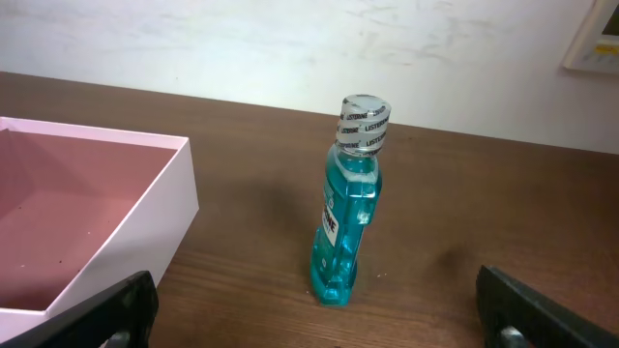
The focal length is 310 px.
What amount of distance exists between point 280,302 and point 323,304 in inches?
1.48

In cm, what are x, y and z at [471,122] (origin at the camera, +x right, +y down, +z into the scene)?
(31.7, -9.8, 60.1)

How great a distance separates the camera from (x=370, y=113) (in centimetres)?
18.8

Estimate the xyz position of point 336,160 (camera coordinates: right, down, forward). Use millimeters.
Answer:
(20, -8, 214)

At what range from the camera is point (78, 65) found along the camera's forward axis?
25.07 inches

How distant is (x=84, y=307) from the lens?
71 mm

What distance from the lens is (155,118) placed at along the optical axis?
547 mm

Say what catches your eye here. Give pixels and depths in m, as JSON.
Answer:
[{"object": "teal mouthwash bottle", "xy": [346, 209], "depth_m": 0.211}]

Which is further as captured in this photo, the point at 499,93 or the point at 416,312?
the point at 499,93

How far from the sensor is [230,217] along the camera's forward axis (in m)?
0.357

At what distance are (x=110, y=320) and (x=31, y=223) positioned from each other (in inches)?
13.55

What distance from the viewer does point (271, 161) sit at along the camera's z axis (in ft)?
1.521

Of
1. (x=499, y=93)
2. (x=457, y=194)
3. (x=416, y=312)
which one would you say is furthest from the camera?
(x=499, y=93)

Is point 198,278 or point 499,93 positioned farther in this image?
point 499,93

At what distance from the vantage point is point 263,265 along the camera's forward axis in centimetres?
30.6

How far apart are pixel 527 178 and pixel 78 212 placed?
0.620 m

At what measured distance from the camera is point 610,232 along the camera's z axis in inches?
15.63

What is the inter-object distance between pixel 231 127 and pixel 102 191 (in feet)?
0.779
